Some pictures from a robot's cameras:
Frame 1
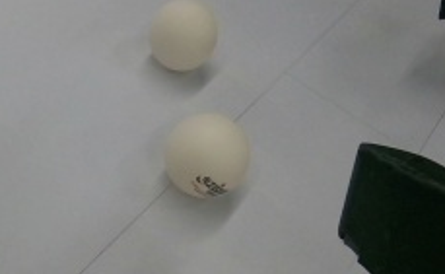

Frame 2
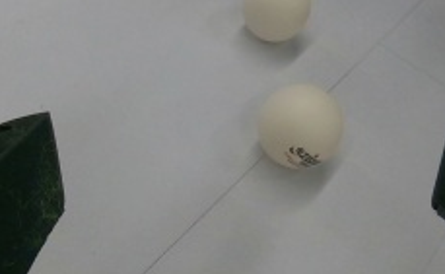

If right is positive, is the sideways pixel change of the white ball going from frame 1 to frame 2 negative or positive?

positive

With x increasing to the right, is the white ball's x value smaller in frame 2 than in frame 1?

no

